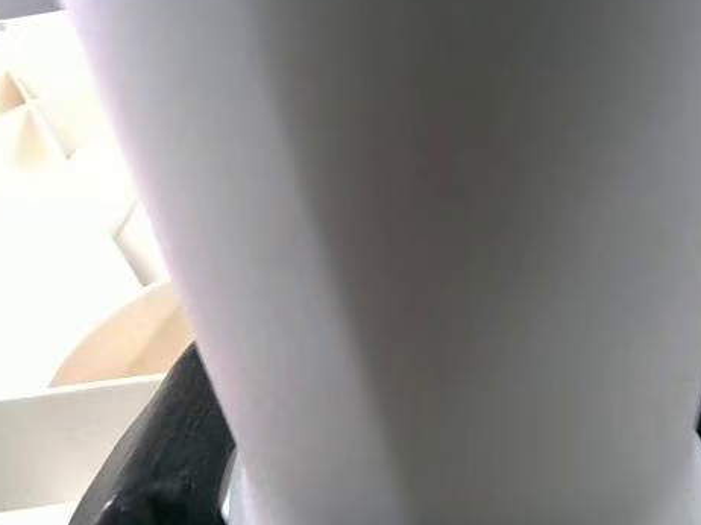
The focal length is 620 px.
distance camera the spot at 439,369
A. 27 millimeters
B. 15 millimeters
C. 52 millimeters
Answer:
C. 52 millimeters
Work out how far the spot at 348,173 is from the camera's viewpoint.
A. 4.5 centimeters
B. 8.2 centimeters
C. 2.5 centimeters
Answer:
A. 4.5 centimeters
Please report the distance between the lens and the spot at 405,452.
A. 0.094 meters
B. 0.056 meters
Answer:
B. 0.056 meters
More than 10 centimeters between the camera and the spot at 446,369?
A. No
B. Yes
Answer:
A. No
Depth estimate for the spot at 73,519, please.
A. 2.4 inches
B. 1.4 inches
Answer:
A. 2.4 inches
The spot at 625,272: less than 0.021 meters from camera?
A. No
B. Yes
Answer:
A. No
